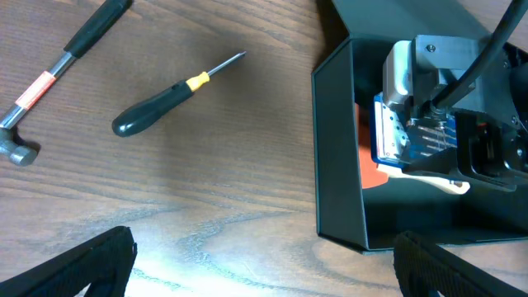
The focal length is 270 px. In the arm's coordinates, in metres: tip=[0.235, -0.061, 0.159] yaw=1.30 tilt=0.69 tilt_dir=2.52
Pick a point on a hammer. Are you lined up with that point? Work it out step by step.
Hammer: pixel (105, 16)
Going straight down, the gripper lands at: (215, 215)
Gap right in the picture ≈ -0.113 m
Gap up in the picture ≈ 0.183 m
Picture right, in the arm's axes = (cos(yaw), sin(yaw)) = (cos(1.30), sin(1.30)) = (0.267, 0.964)
Picture up, in the arm's axes = (-sin(yaw), cos(yaw)) = (-0.964, 0.267)
Move = gap right × picture right + gap up × picture up = -0.113 × (0.267, 0.964) + 0.183 × (-0.964, 0.267) = (-0.207, -0.060) m
New position = tip + move = (0.235, -0.061) + (-0.207, -0.060) = (0.028, -0.121) m
Distance to move = √((-0.207)² + (-0.060)²) = 0.216 m
Lined up (within 0.02 m)? 0.216 ≥ 0.02, so no
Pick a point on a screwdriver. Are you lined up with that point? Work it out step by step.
Screwdriver: pixel (136, 119)
Going straight down, the gripper lands at: (215, 215)
Gap right in the picture ≈ -0.075 m
Gap up in the picture ≈ 0.084 m
Picture right, in the arm's axes = (cos(yaw), sin(yaw)) = (cos(1.30), sin(1.30)) = (0.267, 0.964)
Picture up, in the arm's axes = (-sin(yaw), cos(yaw)) = (-0.964, 0.267)
Move = gap right × picture right + gap up × picture up = -0.075 × (0.267, 0.964) + 0.084 × (-0.964, 0.267) = (-0.101, -0.050) m
New position = tip + move = (0.235, -0.061) + (-0.101, -0.050) = (0.134, -0.111) m
Distance to move = √((-0.101)² + (-0.050)²) = 0.113 m
Lined up (within 0.02 m)? 0.113 ≥ 0.02, so no
